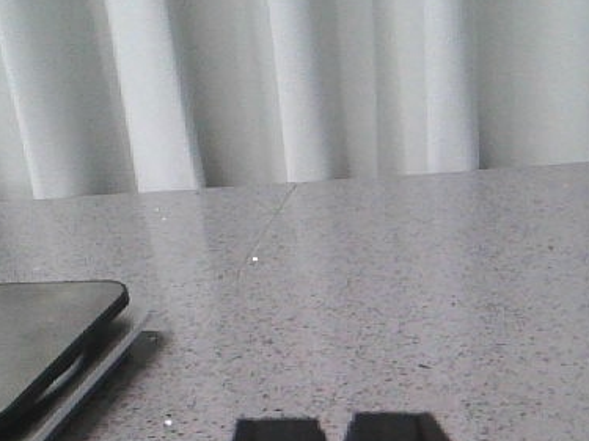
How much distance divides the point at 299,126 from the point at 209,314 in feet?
1.04

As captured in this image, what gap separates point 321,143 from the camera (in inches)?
28.95

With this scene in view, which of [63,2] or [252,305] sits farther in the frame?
[63,2]

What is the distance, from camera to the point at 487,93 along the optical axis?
70.3 cm

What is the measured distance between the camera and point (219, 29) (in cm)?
75.0

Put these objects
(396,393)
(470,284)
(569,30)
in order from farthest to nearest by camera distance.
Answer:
(569,30) → (470,284) → (396,393)

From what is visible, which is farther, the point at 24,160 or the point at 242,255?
the point at 24,160

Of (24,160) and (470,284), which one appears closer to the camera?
(470,284)

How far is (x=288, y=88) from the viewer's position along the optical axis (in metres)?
0.72

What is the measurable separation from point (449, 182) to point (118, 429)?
414 mm

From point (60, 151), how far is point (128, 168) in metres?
0.07

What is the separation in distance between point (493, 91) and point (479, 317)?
1.143 ft

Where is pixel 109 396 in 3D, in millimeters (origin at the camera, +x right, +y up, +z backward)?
(-90, -85, -374)

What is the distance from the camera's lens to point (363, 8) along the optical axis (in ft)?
2.32

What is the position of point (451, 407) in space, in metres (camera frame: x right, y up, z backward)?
(0.068, -0.080, -0.327)

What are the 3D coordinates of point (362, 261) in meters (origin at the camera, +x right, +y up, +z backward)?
(0.044, -0.027, -0.506)

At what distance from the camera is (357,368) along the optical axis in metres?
0.37

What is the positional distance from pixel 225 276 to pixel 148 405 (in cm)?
15.6

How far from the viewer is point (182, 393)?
0.37 metres

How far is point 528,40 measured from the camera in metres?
0.68

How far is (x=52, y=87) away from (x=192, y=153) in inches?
5.83

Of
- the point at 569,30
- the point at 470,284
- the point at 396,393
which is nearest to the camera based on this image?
the point at 396,393

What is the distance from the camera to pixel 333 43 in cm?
72.7
